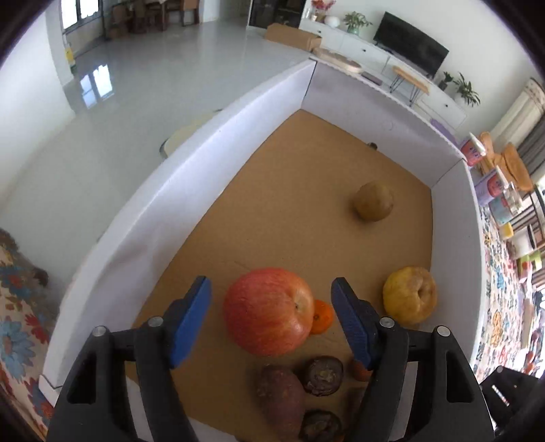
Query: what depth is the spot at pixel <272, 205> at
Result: The camera is 23.0 cm from the spot at pixel <272, 205>.
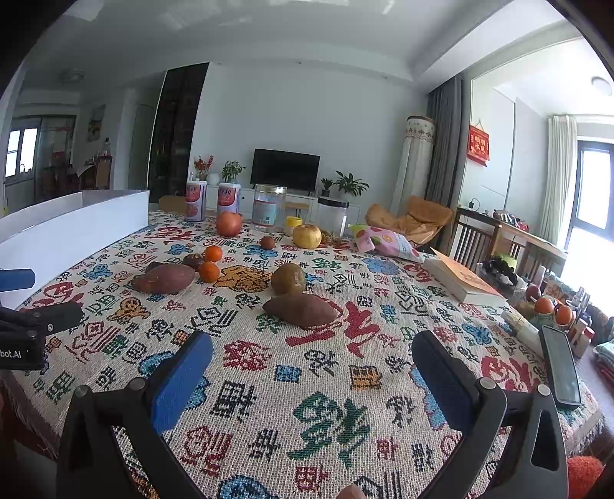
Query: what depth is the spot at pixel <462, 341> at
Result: The camera is 27.6 cm from the spot at pixel <462, 341>.
